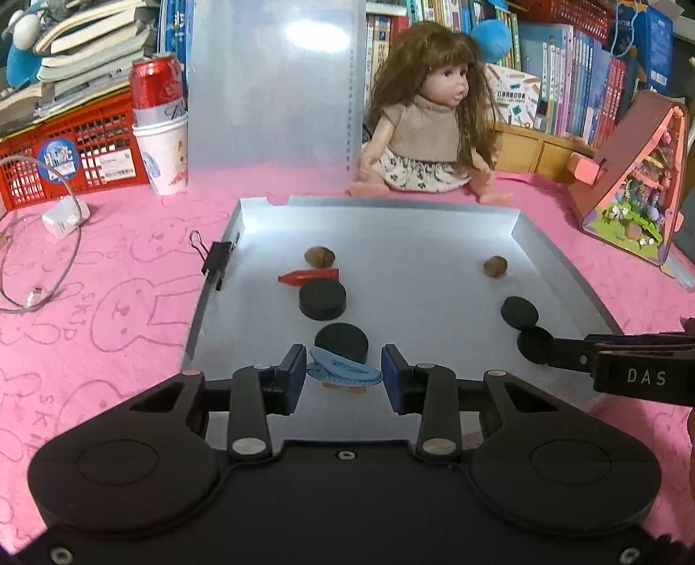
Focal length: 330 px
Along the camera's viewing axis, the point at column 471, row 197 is 0.413 meters out.
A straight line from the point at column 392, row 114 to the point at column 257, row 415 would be 0.390 meters long.
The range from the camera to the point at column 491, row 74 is 0.402 meters.
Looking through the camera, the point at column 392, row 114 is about 0.372 meters away.
